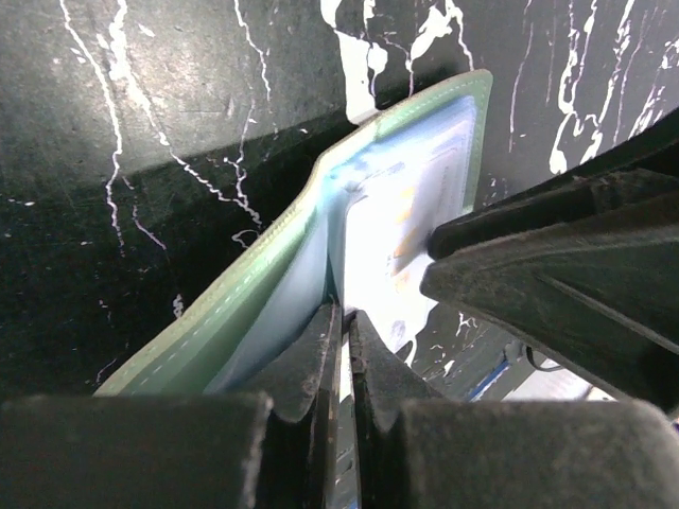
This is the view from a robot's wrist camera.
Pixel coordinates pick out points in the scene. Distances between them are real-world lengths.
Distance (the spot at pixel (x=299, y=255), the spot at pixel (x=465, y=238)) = 65 mm
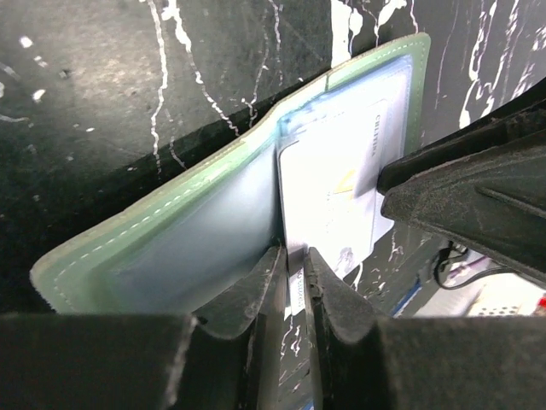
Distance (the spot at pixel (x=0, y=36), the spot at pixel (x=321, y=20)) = 84 mm
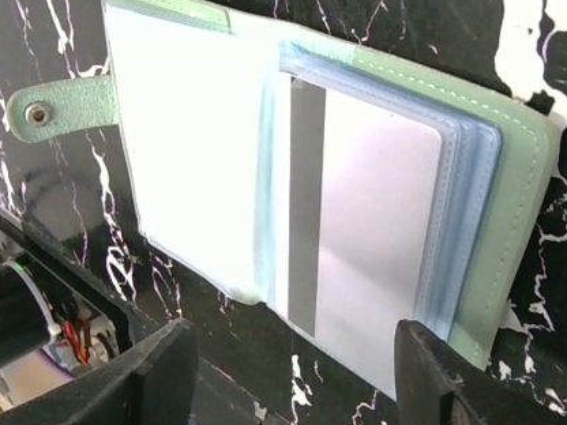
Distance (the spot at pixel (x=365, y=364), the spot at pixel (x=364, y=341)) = 9 mm
